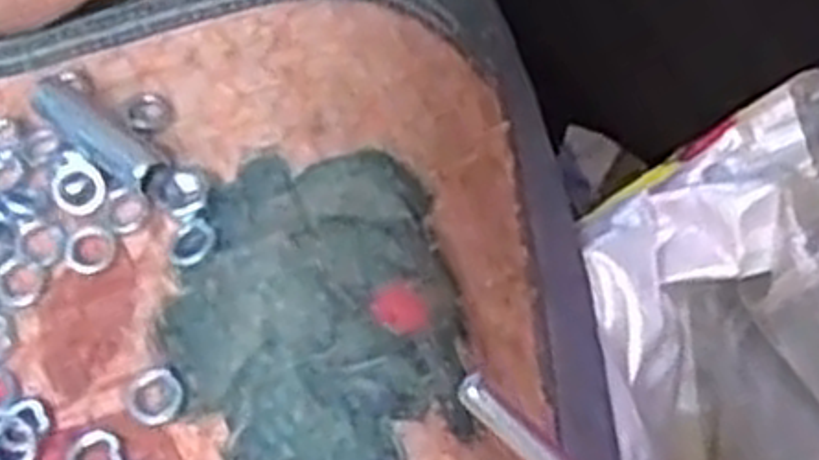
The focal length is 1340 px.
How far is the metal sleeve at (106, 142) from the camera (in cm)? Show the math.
Edges: (35, 88), (152, 179)
Actual size ≈ 3.9 cm
Apparent size = sqrt((152 - 35)^2 + (179 - 88)^2) = 148 px
Depth = focal length * actual size / apparent size = 1340 * 3.9 / 148 = 35.3 cm
